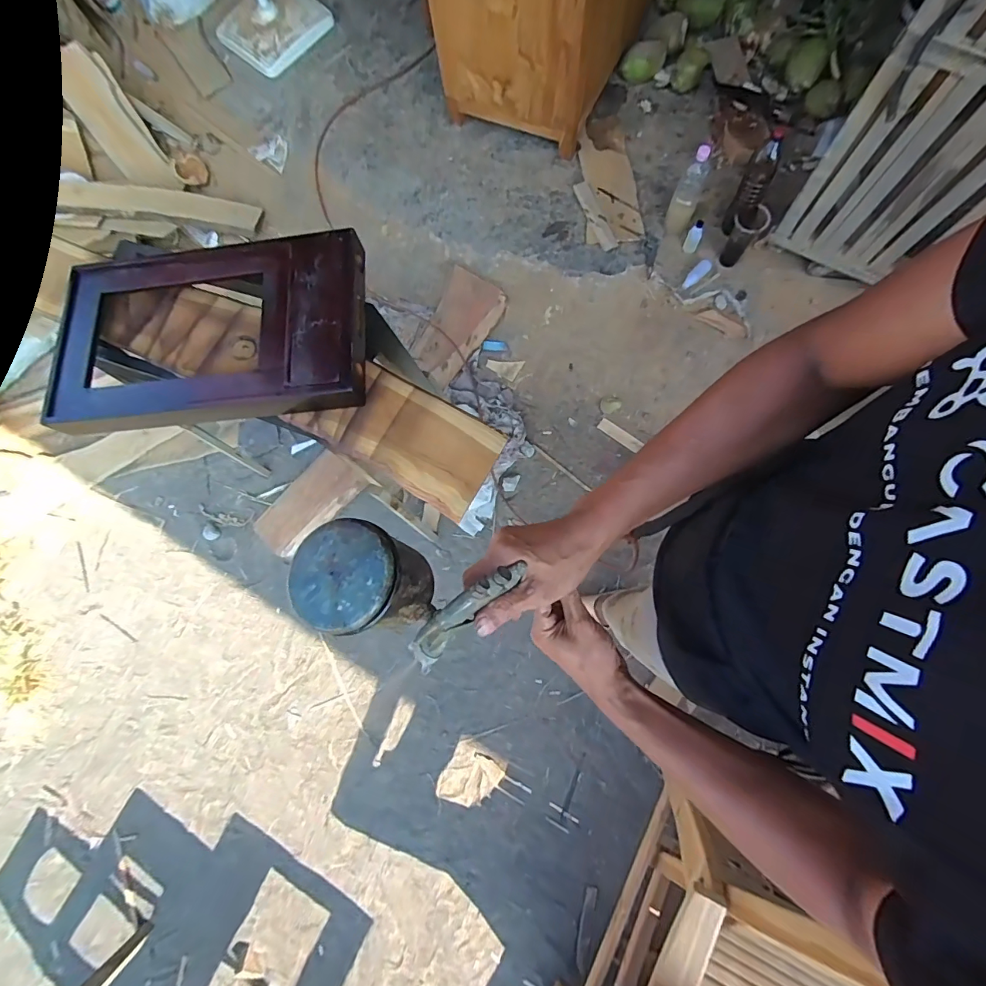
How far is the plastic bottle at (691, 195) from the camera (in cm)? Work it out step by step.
Edges: (709, 143), (670, 235)
Physical size ≈ 30.2 cm
Size in the image = √((709 - 670)² + (235 - 143)²) = 100 px
Focal length ≈ 450 px
Distance from the camera = focal length · physical size / size in the image = 450 · 30.2 / 100 = 135.9 cm
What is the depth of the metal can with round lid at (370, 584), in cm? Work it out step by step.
Edges: (288, 578), (434, 578)
Physical size ≈ 11.4 cm
Size in the image = 434 - 288 = 146 px
Distance from the camera = focal length · physical size / size in the image = 450 · 11.4 / 146 = 35.1 cm
